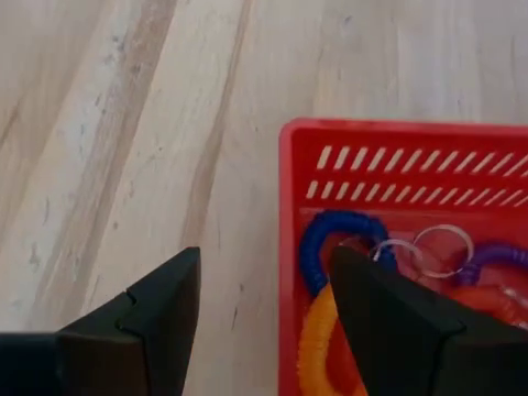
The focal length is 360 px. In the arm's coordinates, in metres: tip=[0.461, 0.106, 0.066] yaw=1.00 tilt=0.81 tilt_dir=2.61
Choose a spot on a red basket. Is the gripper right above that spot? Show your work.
Red basket: pixel (484, 177)
Spot straight below the gripper: (259, 297)
Error right in the picture ≈ 0.096 m
Error up in the picture ≈ 0.043 m
Picture right, in the arm's axes = (cos(yaw), sin(yaw)) = (cos(1.00), sin(1.00)) = (0.540, 0.841)
Picture up, in the arm's axes = (-sin(yaw), cos(yaw)) = (-0.841, 0.540)
Move = error right × picture right + error up × picture up = 0.096 × (0.540, 0.841) + 0.043 × (-0.841, 0.540) = (0.016, 0.104) m
New position = tip + move = (0.461, 0.106) + (0.016, 0.104) = (0.477, 0.210) m
Distance to move = √(0.016² + 0.104²) = 0.105 m
Lined up (within 0.02 m)? 0.105 ≥ 0.02, so no
